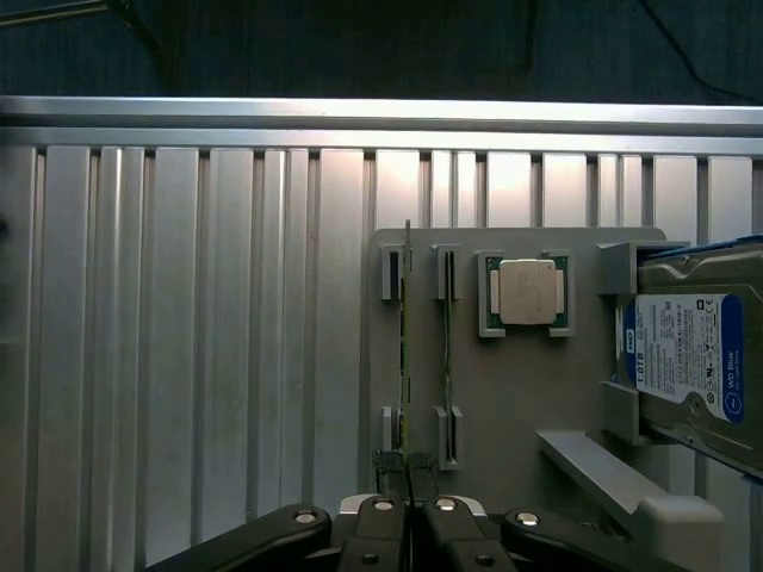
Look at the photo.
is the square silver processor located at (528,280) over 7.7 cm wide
no
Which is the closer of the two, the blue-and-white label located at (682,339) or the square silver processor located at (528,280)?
The nearer one is the blue-and-white label.
